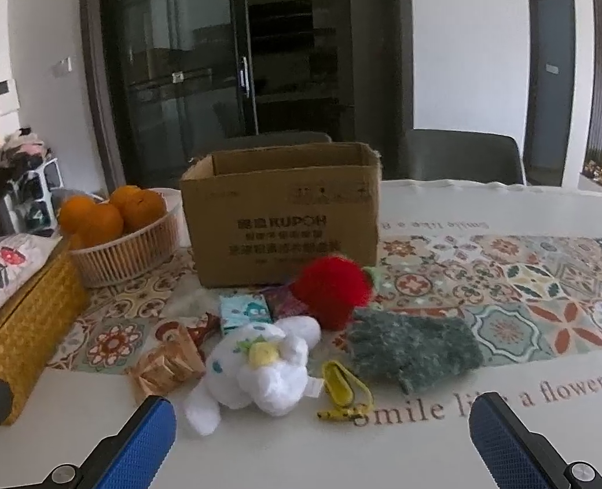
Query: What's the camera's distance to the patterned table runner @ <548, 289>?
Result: Roughly 40.2 centimetres from the viewpoint.
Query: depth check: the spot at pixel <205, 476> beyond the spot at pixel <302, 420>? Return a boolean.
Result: false
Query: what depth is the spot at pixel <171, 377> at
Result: Maybe 30.4 centimetres.
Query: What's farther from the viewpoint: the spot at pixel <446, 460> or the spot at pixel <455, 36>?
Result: That would be the spot at pixel <455, 36>.
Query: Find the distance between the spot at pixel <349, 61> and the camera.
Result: 163.1 centimetres, roughly.
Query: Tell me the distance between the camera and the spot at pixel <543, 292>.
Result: Maybe 39.8 centimetres.
